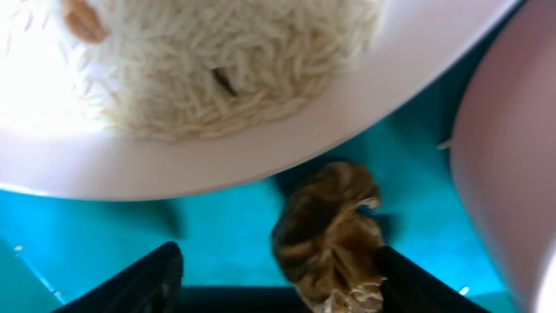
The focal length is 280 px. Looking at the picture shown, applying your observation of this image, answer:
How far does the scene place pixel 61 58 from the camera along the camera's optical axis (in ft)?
0.22

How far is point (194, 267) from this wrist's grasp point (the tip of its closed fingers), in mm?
40

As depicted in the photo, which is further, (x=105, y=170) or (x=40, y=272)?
(x=40, y=272)

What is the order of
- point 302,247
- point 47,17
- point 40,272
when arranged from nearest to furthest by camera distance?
point 47,17, point 302,247, point 40,272

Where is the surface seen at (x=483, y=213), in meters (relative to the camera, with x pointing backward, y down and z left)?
(-0.064, 0.013, -0.047)

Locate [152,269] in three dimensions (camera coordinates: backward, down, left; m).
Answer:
(-0.073, 0.029, 0.033)

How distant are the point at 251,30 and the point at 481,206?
0.07 m

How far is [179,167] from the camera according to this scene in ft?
0.24

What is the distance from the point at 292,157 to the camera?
65 millimetres

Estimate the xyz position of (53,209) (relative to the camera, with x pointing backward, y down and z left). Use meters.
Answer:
(-0.098, 0.018, 0.079)

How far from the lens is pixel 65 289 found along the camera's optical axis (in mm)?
118

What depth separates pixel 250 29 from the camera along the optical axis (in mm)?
65

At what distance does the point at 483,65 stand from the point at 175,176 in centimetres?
8.2

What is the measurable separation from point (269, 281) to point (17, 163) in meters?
0.09

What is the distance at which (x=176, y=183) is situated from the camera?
0.227 ft

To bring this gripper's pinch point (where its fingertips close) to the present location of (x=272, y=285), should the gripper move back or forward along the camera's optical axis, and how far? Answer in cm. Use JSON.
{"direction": "forward", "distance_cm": 2.6}

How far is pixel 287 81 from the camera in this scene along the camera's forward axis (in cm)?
7.0

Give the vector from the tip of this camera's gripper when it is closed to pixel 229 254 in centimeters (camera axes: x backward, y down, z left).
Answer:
(-1.6, 0.4, 1.8)

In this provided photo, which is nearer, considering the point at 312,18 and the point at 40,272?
the point at 312,18

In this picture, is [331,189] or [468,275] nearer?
[331,189]

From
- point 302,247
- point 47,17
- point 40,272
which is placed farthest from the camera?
point 40,272

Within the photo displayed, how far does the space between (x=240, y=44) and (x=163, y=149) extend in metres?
0.03

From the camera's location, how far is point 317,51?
6.7 cm

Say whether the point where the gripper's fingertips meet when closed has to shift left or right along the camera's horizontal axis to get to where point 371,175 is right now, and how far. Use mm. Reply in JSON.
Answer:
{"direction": "right", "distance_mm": 32}

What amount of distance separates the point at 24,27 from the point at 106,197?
43 millimetres

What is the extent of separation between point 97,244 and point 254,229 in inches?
2.36

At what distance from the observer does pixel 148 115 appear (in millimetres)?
75
